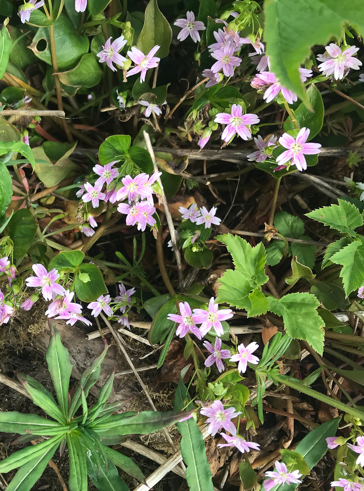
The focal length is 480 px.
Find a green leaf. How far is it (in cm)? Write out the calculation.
Position in the image: (138, 422)
Edge pixels: (90, 426), (187, 415)
Size in the image = √((187 − 90)² + (426 − 415)²) = 98 px
Actual size ≈ 4.2 cm
Depth = focal length × actual size / size in the image = 480 × 4.2 / 98 = 20.6 cm
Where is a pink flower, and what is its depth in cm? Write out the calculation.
Position in the image: (236, 123)
Edge pixels: (215, 122), (257, 122)
Size in the image = 257 − 215 = 42 px
Actual size ≈ 1.8 cm
Depth = focal length × actual size / size in the image = 480 × 1.8 / 42 = 20.6 cm
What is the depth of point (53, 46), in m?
0.220
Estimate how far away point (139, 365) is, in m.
0.249
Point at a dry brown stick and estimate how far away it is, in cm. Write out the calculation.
Position in the image: (166, 213)
Edge pixels: (146, 131), (182, 290)
Size in the image = √((182 − 146)² + (290 − 131)²) = 163 px
Actual size ≈ 8.0 cm
Depth = focal length × actual size / size in the image = 480 × 8.0 / 163 = 23.6 cm
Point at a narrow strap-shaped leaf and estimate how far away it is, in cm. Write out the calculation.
Position in the image: (59, 367)
Edge pixels: (49, 319), (66, 416)
Size in the image = √((66 − 49)² + (416 − 319)²) = 98 px
Actual size ≈ 4.4 cm
Depth = focal length × actual size / size in the image = 480 × 4.4 / 98 = 21.6 cm
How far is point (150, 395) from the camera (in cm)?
24.6
